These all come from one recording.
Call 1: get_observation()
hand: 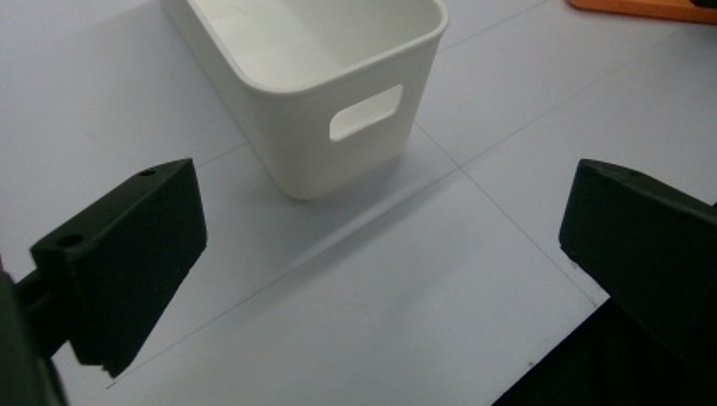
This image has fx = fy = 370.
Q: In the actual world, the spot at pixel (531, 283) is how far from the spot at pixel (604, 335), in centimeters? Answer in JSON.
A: {"answer_cm": 4.1}
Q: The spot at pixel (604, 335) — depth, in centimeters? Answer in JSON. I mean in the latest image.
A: {"answer_cm": 18.4}
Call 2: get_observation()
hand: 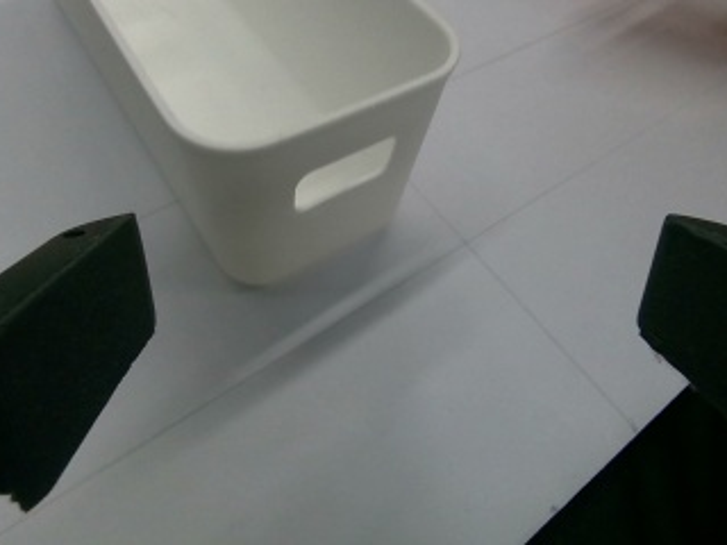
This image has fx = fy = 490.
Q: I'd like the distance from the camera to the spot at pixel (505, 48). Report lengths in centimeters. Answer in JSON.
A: {"answer_cm": 31.4}
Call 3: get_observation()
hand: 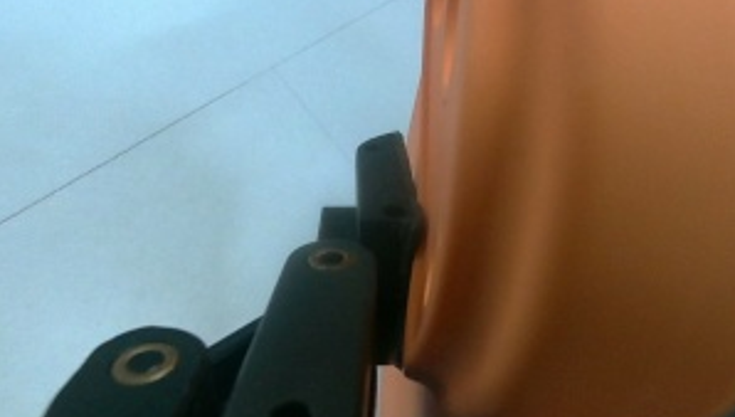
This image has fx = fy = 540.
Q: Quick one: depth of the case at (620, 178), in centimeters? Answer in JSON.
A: {"answer_cm": 4.5}
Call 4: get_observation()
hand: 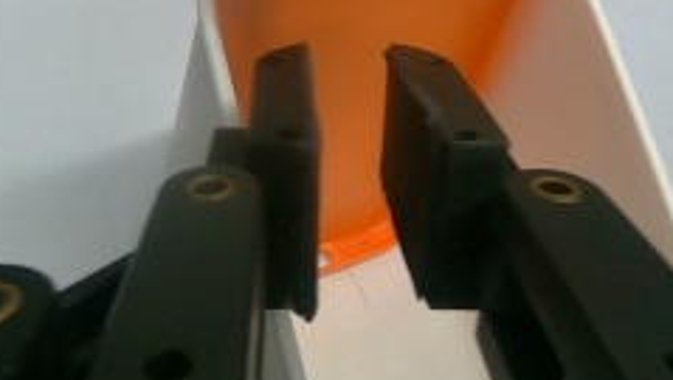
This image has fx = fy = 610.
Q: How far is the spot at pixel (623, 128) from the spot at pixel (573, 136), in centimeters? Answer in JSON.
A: {"answer_cm": 1.5}
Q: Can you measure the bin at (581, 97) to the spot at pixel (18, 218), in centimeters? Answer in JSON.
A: {"answer_cm": 15.8}
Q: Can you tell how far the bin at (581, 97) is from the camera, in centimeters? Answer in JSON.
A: {"answer_cm": 15.4}
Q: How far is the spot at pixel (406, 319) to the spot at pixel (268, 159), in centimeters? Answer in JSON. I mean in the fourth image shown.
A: {"answer_cm": 13.8}
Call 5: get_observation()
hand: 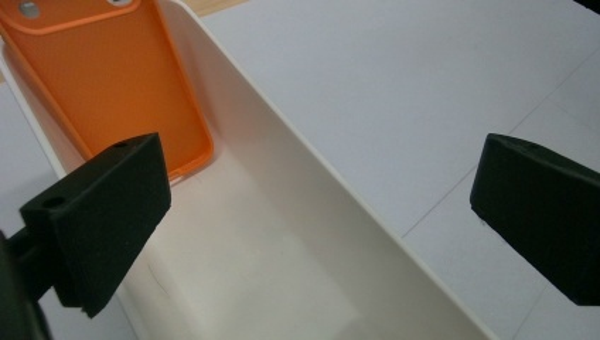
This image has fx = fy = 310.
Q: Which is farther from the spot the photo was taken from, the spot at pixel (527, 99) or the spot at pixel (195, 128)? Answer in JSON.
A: {"answer": "spot at pixel (527, 99)"}
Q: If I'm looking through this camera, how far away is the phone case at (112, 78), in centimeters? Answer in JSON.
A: {"answer_cm": 18.0}
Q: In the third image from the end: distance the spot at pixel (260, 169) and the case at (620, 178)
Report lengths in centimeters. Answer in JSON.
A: {"answer_cm": 23.3}
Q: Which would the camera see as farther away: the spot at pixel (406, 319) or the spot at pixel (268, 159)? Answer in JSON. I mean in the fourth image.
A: {"answer": "spot at pixel (406, 319)"}
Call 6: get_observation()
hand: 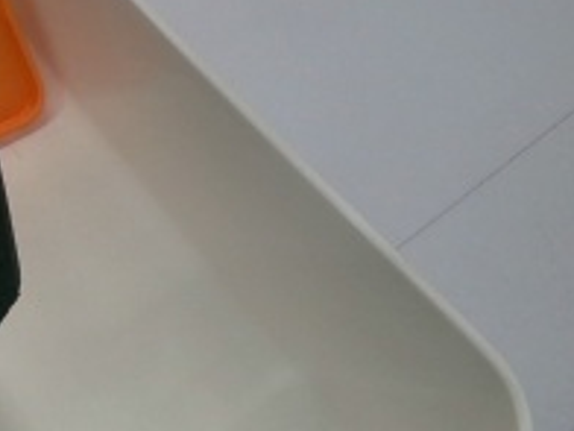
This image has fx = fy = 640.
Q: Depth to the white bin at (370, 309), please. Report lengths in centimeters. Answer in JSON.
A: {"answer_cm": 16.2}
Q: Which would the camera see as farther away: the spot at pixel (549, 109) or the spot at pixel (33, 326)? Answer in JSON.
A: {"answer": "spot at pixel (549, 109)"}
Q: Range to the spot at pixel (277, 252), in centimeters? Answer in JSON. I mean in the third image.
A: {"answer_cm": 24.9}
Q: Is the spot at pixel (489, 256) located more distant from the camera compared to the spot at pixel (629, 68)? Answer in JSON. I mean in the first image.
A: {"answer": false}
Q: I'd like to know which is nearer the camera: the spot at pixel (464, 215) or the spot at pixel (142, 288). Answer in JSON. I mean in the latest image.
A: {"answer": "spot at pixel (142, 288)"}
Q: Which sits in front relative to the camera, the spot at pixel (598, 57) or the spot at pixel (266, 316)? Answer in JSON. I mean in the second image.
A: {"answer": "spot at pixel (266, 316)"}
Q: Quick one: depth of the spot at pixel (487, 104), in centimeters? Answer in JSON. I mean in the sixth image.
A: {"answer_cm": 31.2}
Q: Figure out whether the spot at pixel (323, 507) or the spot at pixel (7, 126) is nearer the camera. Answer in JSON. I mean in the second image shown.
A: {"answer": "spot at pixel (323, 507)"}
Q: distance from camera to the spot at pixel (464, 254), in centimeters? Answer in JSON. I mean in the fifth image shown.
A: {"answer_cm": 22.7}
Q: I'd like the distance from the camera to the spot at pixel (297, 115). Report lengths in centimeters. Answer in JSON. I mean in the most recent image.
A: {"answer_cm": 29.2}
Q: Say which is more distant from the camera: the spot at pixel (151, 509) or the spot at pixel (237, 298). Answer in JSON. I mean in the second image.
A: {"answer": "spot at pixel (237, 298)"}
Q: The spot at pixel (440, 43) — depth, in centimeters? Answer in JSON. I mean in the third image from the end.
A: {"answer_cm": 14.9}
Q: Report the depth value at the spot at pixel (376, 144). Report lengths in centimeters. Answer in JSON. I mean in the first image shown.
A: {"answer_cm": 20.2}
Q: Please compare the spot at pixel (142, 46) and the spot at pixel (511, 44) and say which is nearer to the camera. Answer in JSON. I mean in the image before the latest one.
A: {"answer": "spot at pixel (142, 46)"}
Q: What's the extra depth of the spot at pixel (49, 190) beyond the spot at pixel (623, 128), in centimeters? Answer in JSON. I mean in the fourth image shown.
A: {"answer_cm": 3.5}
